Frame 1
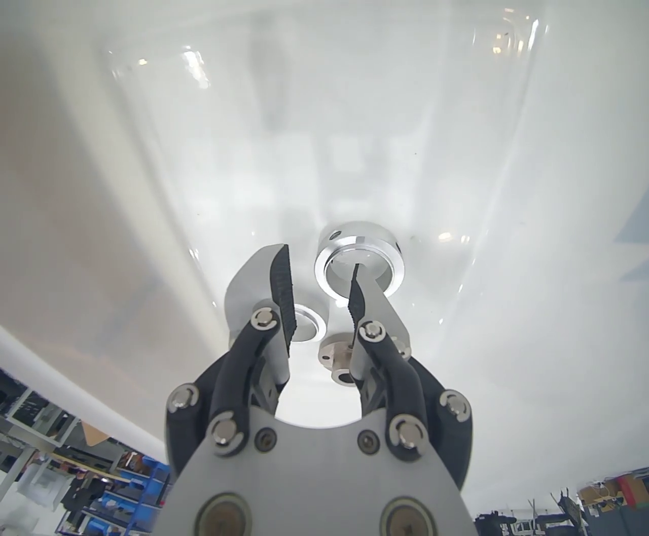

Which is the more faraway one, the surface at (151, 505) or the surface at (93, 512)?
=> The surface at (151, 505).
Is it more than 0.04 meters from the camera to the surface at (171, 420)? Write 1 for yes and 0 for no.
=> 1
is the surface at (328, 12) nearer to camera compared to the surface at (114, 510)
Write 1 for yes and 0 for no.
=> 1
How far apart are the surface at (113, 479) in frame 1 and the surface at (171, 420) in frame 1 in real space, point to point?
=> 4.33 meters.
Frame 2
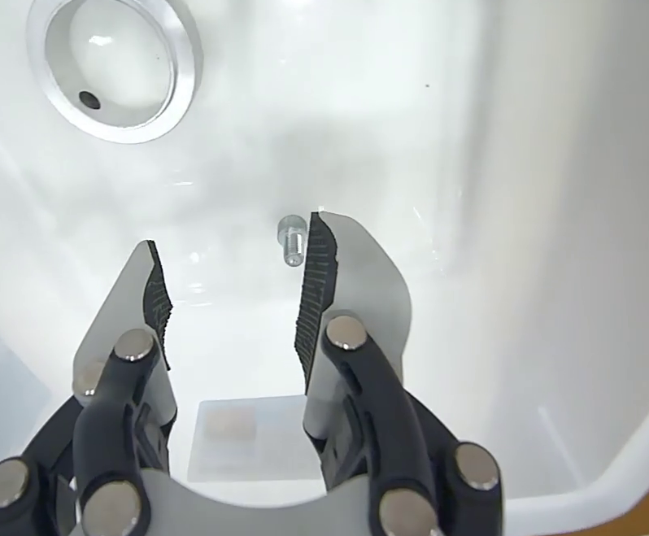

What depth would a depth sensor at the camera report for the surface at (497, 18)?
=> 0.12 meters.
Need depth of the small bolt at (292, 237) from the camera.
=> 0.16 meters.
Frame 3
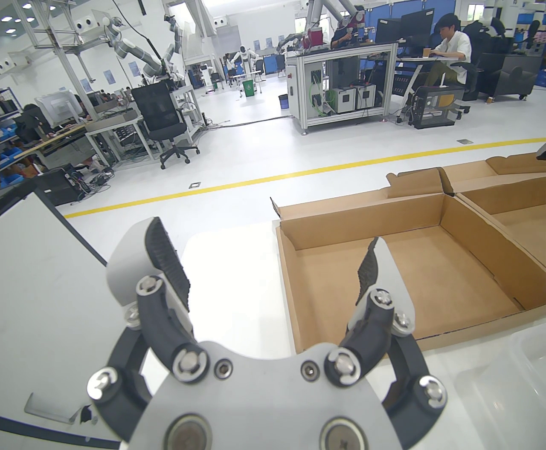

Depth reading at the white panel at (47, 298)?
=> 0.36 meters.
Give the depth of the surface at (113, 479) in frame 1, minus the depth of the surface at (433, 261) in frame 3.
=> 2.33 meters.
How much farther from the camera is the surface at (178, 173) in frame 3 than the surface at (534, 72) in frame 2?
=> 2.48 meters.
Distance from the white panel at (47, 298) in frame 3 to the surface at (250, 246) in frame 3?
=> 0.41 meters.
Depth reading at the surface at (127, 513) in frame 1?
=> 2.92 meters.
